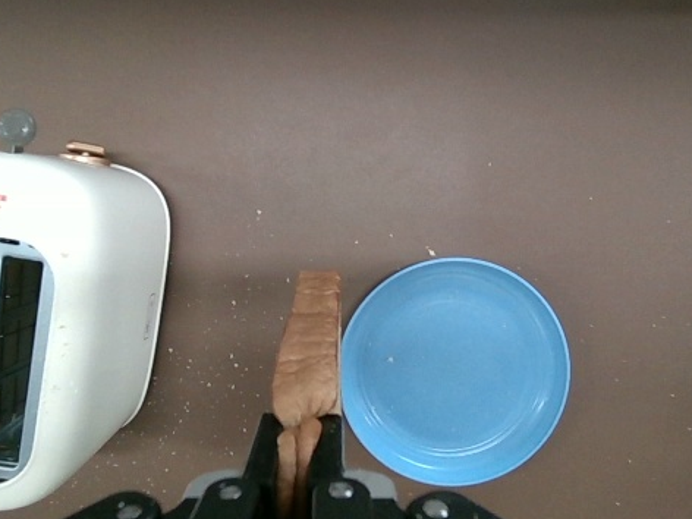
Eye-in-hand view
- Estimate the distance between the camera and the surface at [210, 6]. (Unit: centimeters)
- 47.8 centimetres
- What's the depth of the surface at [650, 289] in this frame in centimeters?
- 51.6 centimetres
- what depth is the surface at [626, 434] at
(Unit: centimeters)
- 52.8 centimetres
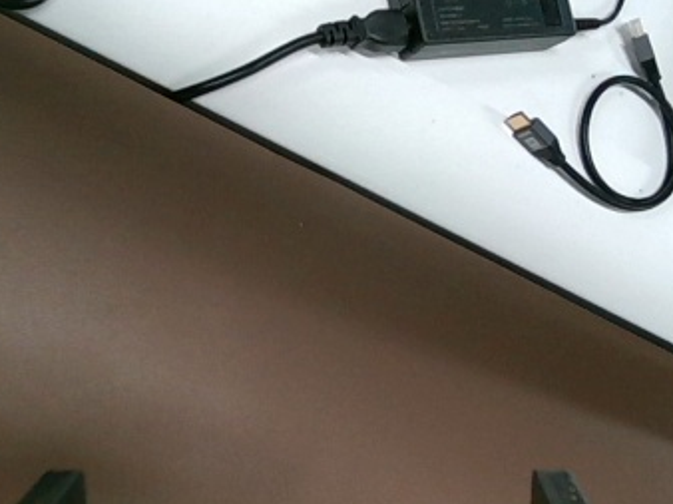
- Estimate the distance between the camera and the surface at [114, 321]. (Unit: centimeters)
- 35.4 centimetres
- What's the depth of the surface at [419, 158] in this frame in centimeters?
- 42.7 centimetres
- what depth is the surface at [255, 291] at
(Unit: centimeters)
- 38.1 centimetres
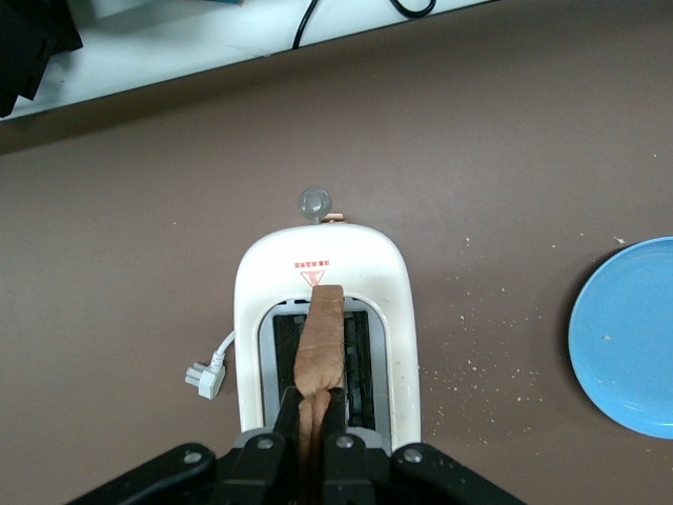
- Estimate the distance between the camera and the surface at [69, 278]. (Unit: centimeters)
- 46.5 centimetres
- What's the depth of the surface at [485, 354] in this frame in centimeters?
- 43.2 centimetres
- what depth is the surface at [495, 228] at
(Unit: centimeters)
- 42.8 centimetres
